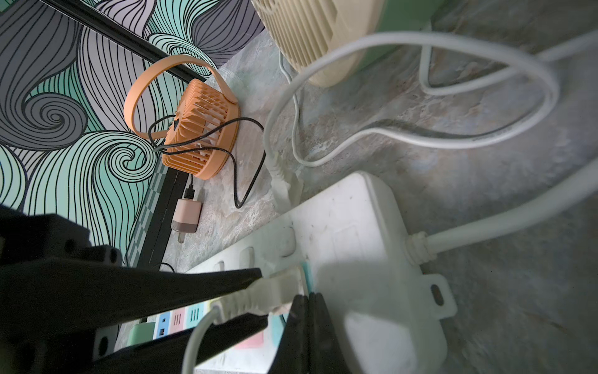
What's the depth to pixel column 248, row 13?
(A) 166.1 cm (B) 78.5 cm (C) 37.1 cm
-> (C) 37.1 cm
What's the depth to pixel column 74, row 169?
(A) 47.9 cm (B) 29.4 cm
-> (A) 47.9 cm
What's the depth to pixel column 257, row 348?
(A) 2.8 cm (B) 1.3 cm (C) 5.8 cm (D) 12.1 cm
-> (D) 12.1 cm
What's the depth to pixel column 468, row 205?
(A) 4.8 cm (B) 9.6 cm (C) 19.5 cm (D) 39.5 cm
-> (B) 9.6 cm
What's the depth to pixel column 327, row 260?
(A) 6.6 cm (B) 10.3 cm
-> (B) 10.3 cm
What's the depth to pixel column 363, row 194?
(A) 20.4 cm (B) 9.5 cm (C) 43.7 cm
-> (B) 9.5 cm
